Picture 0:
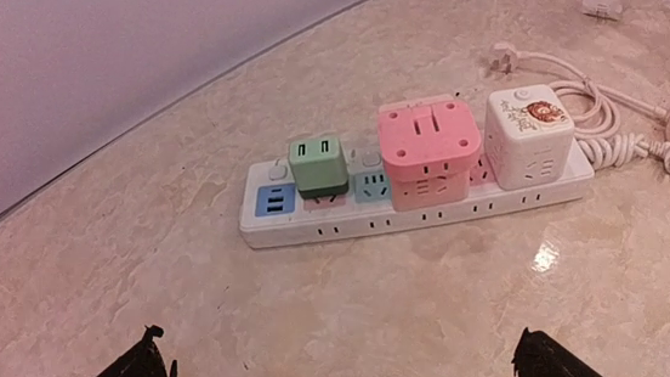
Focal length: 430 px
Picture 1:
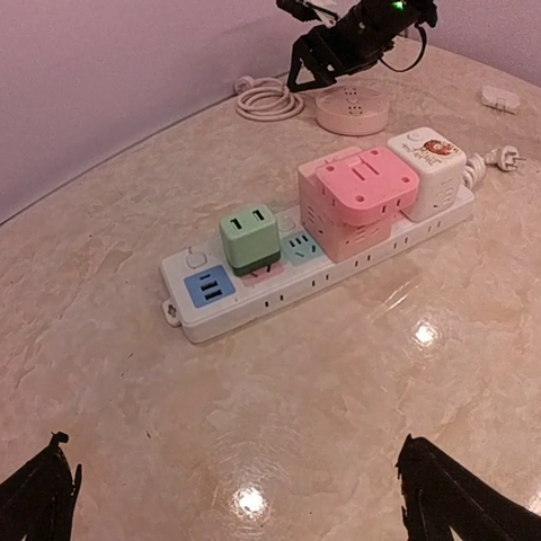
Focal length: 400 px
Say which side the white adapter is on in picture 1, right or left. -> Right
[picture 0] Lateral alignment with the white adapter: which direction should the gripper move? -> Right
